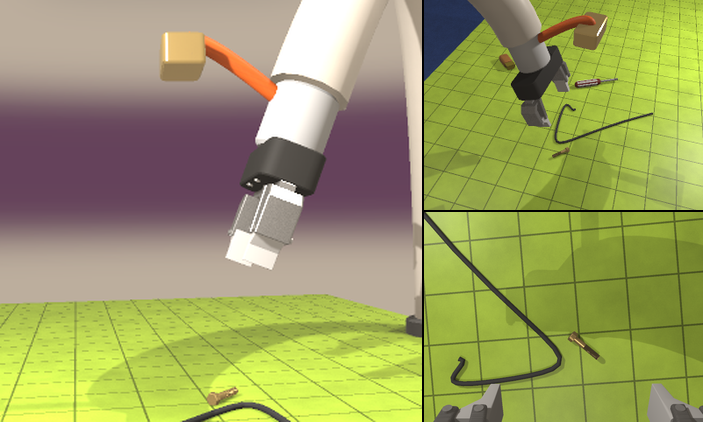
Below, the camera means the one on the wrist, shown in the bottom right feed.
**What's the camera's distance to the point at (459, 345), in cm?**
25.8 centimeters

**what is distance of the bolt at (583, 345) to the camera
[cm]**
24.9 centimeters

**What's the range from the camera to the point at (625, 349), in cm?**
25.6 centimeters

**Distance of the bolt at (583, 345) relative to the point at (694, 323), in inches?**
4.5 inches

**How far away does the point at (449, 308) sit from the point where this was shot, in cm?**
25.7 centimeters

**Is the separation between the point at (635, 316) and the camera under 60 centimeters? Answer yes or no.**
Yes

